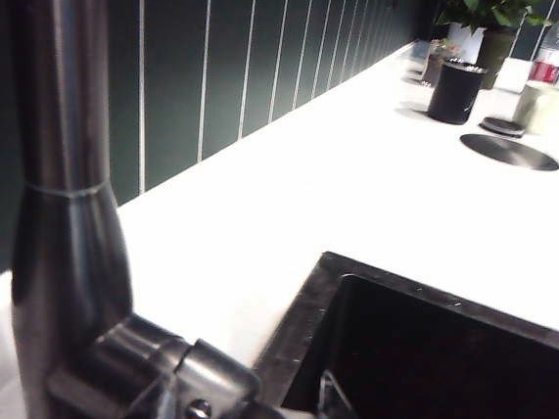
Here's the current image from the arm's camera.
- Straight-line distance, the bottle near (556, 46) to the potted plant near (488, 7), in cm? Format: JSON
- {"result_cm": 47.2}
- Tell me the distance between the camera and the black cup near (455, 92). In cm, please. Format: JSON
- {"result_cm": 80.6}
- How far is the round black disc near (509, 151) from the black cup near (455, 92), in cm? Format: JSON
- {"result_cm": 14.3}
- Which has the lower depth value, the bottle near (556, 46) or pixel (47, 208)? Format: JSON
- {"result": "pixel (47, 208)"}
